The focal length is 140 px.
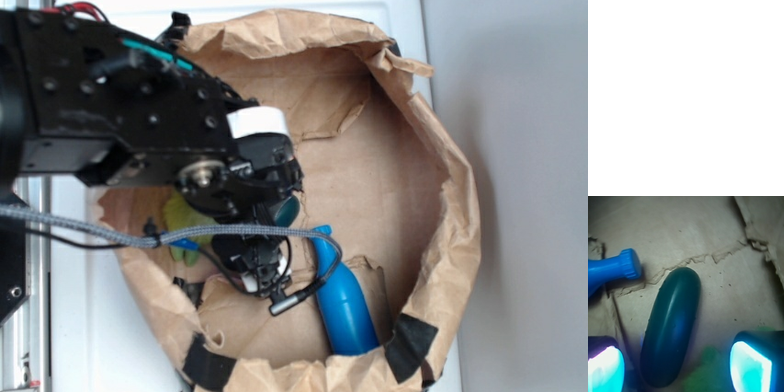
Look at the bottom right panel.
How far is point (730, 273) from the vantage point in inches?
3.78

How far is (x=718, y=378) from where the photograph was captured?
9.1 centimetres

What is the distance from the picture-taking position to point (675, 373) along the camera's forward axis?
0.080 meters

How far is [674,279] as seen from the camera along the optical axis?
0.080m

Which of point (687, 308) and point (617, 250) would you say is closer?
point (687, 308)

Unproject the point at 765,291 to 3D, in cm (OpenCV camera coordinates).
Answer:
(5.1, -0.1, 9.5)

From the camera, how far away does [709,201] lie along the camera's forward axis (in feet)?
0.325

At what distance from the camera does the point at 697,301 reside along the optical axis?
84 millimetres

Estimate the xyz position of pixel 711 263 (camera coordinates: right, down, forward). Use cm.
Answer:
(1.7, -2.0, 9.7)

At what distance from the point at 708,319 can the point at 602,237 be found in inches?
3.79

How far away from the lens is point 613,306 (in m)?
0.093

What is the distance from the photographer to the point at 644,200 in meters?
0.100

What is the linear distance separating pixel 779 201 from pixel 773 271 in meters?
0.049

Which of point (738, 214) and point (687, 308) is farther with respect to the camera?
point (738, 214)

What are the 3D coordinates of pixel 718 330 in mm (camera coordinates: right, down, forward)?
(21, 24, 94)

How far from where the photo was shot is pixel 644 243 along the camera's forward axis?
98 mm

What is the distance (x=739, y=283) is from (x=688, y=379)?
0.230 ft

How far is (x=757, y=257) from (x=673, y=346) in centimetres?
7.6

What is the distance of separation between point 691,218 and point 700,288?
50 millimetres

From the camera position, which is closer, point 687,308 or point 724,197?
point 687,308
